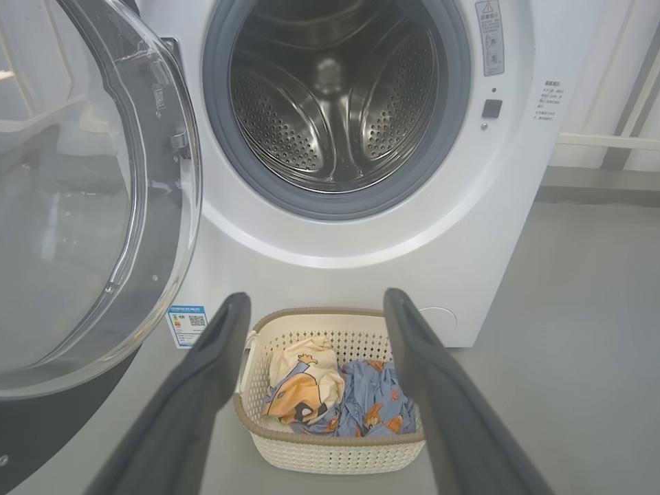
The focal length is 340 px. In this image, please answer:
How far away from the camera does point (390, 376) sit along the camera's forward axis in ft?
1.817

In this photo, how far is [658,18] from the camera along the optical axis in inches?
42.66

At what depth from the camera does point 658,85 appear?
1185mm

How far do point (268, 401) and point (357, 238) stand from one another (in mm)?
271

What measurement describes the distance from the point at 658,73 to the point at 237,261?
1.601 m

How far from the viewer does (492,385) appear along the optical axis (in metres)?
0.611

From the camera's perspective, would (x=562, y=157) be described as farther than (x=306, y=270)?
Yes

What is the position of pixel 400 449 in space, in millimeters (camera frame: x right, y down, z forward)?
(87, 250, 422)

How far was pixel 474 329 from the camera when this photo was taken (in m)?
0.626

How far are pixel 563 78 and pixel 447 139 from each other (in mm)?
145

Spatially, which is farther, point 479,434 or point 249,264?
point 249,264

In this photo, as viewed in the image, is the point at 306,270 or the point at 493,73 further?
the point at 306,270

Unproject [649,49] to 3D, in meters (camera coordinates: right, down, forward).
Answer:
(1.139, -0.705, 1.141)

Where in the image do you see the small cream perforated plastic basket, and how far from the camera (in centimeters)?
[333, 456], 42.1 centimeters

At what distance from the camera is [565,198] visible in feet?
4.292

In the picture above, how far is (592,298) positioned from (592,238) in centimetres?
35.1

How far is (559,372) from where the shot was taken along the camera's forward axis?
638 millimetres

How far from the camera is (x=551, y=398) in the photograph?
1.936ft
